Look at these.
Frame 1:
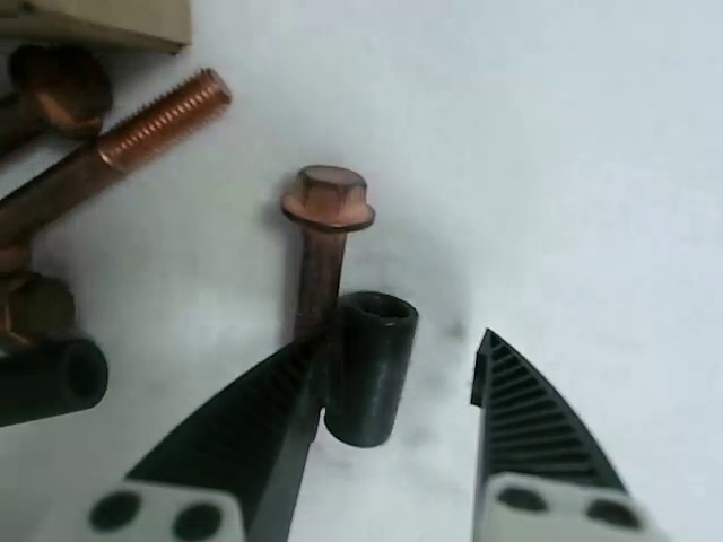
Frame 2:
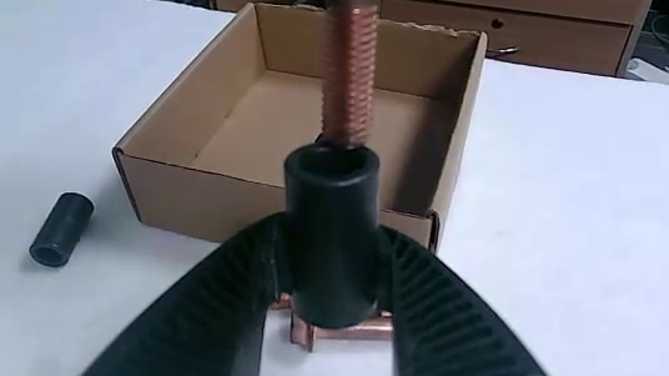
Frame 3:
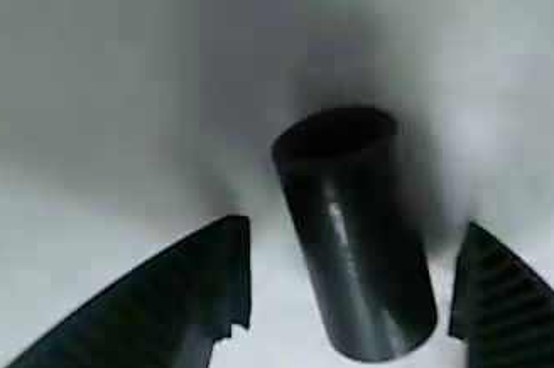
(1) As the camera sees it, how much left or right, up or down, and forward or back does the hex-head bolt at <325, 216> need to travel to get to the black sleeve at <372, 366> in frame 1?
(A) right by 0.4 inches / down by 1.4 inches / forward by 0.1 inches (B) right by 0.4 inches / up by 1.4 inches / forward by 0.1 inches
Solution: (A)
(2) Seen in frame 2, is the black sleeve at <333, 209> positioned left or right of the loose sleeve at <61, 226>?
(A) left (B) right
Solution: (B)
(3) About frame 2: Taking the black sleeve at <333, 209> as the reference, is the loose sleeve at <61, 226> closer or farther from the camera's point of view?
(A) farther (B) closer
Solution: (A)
